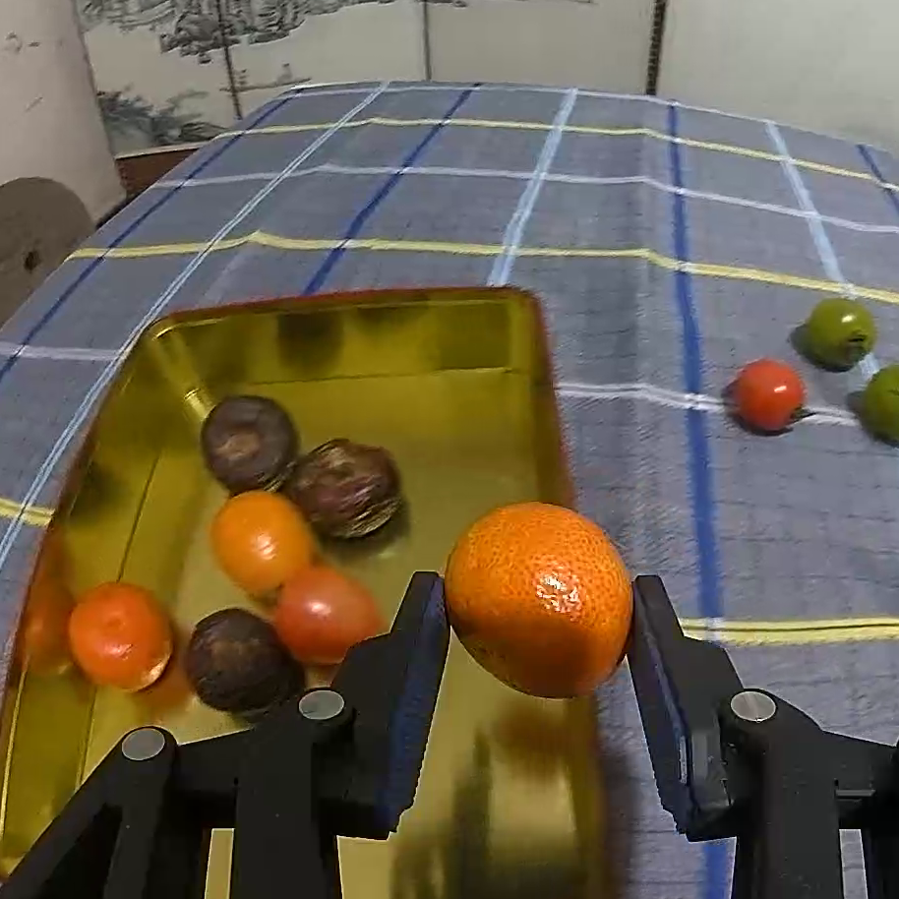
If paint floods the photo upward from the bottom, does the red cherry tomato near (768, 390) stay clear of it longer than the large orange mandarin near (533, 581)? Return JSON. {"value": "yes"}
If both were identical tools, which would look larger to this wrist camera, the orange citrus fruit near (118, 629) or the large orange mandarin near (533, 581)? Return JSON. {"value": "the large orange mandarin"}
With y measured upward from the image's bottom edge, which of the red cherry tomato near (768, 390) or the large orange mandarin near (533, 581) comes first when sorting by y ascending? Return JSON. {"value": "the large orange mandarin"}
Would the orange citrus fruit near (118, 629) sit on the right once the photo is rotated through 180 degrees? Return JSON. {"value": "yes"}
Suppose someone pokes the orange citrus fruit near (118, 629) so it slides right in the picture; does it go away from the centre or toward the centre of the frame? Return JSON. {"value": "toward the centre"}
After swapping the positions of the large orange mandarin near (533, 581) and the red cherry tomato near (768, 390) in an editor, which side of the large orange mandarin near (533, 581) is the red cherry tomato near (768, 390) on, left or right? Return JSON. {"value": "left"}
